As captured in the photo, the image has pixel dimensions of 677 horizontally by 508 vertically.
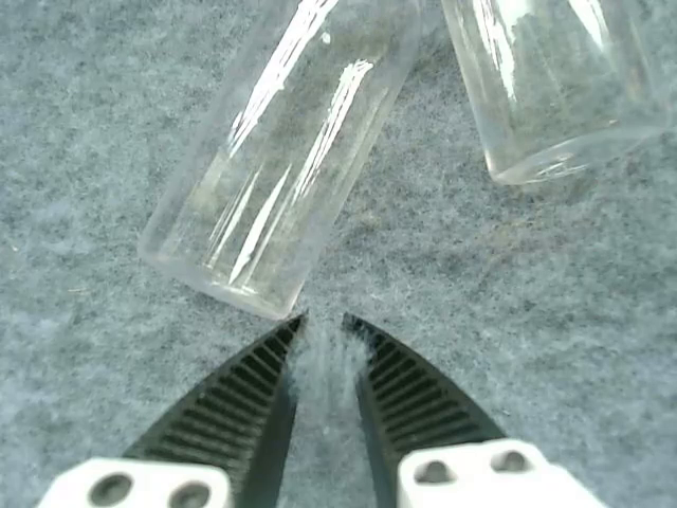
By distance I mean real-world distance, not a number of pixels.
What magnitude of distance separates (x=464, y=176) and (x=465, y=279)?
31 millimetres

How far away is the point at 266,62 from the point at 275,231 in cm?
5.5

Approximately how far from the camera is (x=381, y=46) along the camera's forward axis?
151mm

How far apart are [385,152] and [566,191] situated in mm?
54

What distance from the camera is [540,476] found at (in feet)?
0.243

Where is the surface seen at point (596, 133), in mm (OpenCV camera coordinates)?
(76, -35, 140)

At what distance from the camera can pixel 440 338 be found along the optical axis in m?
0.138

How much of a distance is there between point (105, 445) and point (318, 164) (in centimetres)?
10.7

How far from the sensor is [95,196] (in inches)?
6.09

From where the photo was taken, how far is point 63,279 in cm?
15.2

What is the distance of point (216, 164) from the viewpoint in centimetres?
15.2

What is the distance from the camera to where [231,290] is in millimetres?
146

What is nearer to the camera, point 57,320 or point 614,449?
point 614,449

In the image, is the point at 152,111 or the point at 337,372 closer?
the point at 337,372

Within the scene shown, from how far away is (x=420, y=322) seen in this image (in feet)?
0.455

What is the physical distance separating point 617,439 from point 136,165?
0.534ft

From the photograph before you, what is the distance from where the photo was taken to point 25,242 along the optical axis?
0.155 meters

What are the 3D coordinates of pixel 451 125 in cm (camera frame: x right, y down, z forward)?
(3.4, -3.8, 14.5)

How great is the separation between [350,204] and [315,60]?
4.8cm

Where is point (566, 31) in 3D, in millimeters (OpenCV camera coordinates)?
(69, -67, 144)
